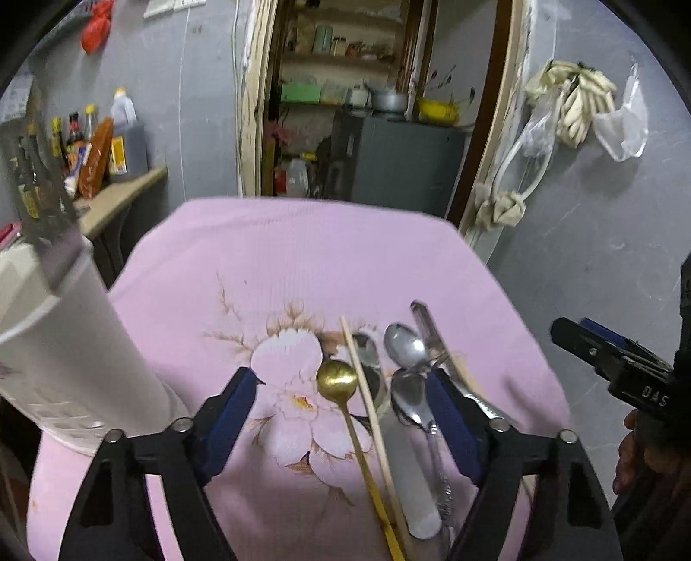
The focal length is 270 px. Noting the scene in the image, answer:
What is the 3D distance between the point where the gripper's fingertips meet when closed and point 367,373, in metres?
0.063

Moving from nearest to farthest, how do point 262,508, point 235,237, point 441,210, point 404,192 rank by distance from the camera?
point 262,508 → point 235,237 → point 404,192 → point 441,210

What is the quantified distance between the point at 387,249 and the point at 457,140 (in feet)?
3.255

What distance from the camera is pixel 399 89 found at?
4.428ft

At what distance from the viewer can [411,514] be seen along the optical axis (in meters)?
0.112

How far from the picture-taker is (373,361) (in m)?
0.196

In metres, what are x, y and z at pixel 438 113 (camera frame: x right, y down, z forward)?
(0.434, -0.842, 0.916)

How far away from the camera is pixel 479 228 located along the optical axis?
731mm

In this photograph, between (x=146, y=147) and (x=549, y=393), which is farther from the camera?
(x=146, y=147)

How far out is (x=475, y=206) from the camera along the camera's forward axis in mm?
693

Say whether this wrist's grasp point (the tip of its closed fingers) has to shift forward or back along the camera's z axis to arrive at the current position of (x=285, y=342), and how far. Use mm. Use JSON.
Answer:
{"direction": "forward", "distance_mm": 64}

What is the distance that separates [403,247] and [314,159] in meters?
1.497

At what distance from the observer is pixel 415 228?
1.246 ft

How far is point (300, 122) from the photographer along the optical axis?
1.541 metres

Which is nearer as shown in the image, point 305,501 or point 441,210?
point 305,501

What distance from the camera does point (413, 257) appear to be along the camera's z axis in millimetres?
316

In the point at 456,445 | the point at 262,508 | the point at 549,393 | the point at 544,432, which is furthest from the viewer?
the point at 549,393

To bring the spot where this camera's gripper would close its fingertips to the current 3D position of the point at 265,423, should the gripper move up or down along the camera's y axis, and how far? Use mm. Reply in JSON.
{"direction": "down", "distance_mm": 42}

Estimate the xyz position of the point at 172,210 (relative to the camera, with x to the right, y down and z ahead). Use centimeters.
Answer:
(-47.3, -25.2, 60.3)

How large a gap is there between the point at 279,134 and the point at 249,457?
65.42 inches

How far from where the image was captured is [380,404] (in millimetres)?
170

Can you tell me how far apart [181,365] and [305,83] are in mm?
1947

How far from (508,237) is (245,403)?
937 millimetres

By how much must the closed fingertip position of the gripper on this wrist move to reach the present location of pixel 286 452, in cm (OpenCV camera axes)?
(-3.2, 5.5, 0.6)

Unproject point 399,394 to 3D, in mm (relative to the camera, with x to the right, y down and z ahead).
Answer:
(40, 66, 176)

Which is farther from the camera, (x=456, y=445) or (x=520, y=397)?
(x=520, y=397)

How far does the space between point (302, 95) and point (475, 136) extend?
1.187m
